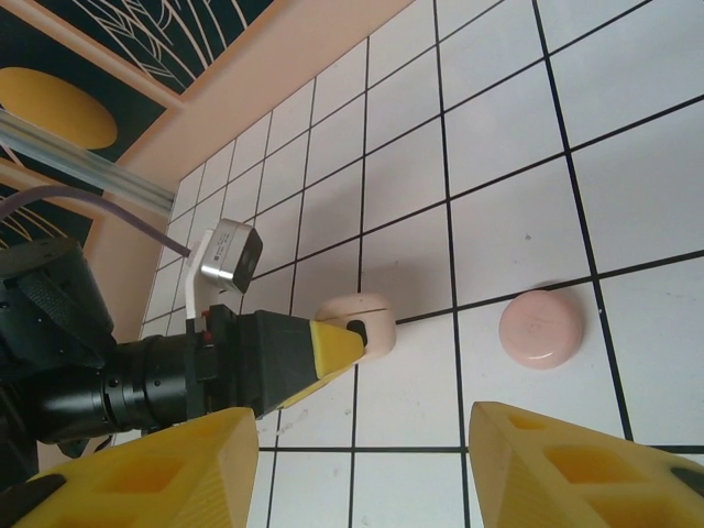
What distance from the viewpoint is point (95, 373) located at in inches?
10.00

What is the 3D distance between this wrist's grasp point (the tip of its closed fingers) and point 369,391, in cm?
27.8

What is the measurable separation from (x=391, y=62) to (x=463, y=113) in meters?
0.158

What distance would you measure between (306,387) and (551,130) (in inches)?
10.30

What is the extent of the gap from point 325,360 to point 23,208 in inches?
29.21

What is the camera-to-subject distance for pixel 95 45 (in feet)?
1.964

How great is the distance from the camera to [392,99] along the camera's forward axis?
1.583ft

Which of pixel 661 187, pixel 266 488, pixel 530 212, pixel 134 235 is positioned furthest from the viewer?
pixel 134 235

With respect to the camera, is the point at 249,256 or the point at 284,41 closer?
the point at 249,256

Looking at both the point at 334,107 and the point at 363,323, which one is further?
the point at 334,107

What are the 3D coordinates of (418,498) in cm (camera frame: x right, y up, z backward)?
(4.6, -16.0, -29.9)

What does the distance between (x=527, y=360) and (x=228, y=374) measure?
180mm

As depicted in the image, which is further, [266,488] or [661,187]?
[266,488]

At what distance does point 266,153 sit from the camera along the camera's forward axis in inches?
25.51

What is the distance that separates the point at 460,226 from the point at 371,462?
0.201m

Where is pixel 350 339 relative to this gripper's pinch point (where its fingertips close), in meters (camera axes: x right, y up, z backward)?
(-0.003, -0.009, -0.176)

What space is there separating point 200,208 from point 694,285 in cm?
69.6

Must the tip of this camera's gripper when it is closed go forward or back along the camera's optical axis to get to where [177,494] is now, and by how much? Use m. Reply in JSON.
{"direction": "back", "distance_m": 0.034}

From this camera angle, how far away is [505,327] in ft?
0.921

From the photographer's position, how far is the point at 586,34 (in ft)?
1.105

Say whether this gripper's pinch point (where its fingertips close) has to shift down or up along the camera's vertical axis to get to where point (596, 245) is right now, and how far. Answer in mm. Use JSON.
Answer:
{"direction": "up", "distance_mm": 49}

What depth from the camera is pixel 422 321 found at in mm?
350

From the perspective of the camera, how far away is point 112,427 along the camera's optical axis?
0.259 m

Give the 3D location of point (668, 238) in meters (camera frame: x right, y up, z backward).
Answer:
(0.185, 0.018, -0.251)

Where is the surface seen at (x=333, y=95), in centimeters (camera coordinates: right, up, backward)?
(-2.4, 22.9, -57.3)

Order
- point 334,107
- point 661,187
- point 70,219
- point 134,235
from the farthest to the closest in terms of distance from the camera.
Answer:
point 134,235, point 70,219, point 334,107, point 661,187

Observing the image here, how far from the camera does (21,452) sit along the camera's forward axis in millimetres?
240
